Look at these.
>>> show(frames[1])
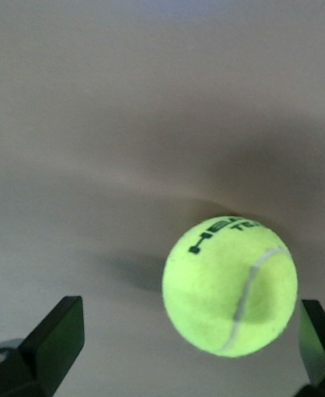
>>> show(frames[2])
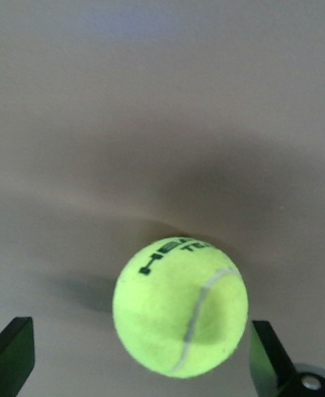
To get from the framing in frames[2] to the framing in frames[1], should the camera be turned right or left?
Left.
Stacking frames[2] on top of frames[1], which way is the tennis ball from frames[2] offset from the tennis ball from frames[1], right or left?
Left.
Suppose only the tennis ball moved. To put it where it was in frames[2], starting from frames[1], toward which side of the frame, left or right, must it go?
Left.
